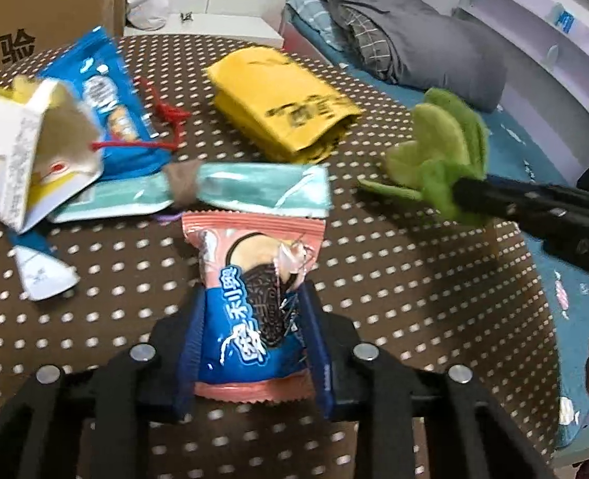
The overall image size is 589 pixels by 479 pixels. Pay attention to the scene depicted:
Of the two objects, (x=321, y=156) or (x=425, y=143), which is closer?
(x=425, y=143)

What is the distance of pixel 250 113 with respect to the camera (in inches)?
6.95

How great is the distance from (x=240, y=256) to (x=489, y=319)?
0.168 m

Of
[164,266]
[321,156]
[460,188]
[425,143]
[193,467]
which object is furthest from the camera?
[321,156]

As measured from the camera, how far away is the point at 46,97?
0.300ft

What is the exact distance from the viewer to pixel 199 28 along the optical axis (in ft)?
3.349

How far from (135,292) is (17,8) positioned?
782 mm

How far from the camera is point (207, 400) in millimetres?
112

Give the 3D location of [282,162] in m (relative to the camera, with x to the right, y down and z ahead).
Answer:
(-0.007, -0.046, 0.189)

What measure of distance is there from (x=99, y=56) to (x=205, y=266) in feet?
0.436

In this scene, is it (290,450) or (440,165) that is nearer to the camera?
(290,450)

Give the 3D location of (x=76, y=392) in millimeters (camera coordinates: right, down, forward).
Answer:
(-51, 40, 59)

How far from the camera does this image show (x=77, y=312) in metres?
0.113

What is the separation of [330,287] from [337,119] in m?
0.094

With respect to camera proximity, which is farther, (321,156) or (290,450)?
(321,156)

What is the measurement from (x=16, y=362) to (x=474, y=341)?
237 millimetres

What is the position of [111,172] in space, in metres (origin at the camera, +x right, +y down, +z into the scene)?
(-0.092, -0.033, 0.141)

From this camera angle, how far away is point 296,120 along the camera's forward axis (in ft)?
0.566

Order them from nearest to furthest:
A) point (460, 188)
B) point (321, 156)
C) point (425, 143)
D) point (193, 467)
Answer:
1. point (193, 467)
2. point (460, 188)
3. point (425, 143)
4. point (321, 156)

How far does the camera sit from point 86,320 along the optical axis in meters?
0.113

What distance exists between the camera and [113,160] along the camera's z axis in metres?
0.139

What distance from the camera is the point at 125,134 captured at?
0.149 m

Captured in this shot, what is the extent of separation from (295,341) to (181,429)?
0.056 m
